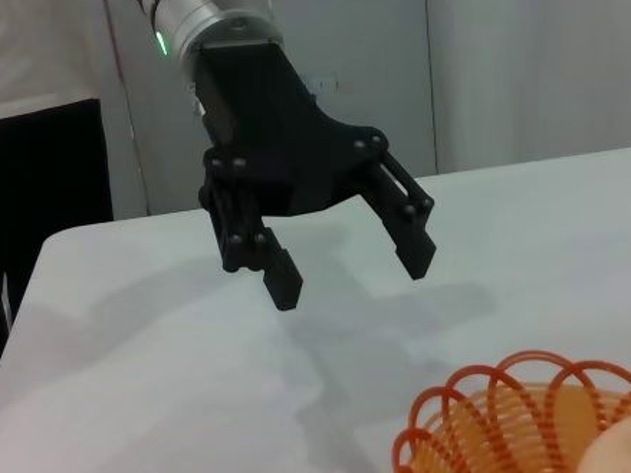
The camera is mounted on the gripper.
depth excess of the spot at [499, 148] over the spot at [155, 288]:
81 centimetres
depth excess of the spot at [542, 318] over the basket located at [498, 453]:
16 centimetres
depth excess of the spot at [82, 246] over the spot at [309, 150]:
34 centimetres
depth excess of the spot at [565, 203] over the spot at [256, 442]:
26 centimetres
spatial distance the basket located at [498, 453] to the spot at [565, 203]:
38 centimetres
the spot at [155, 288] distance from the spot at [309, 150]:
28 centimetres
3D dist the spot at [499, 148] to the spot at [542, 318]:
92 centimetres
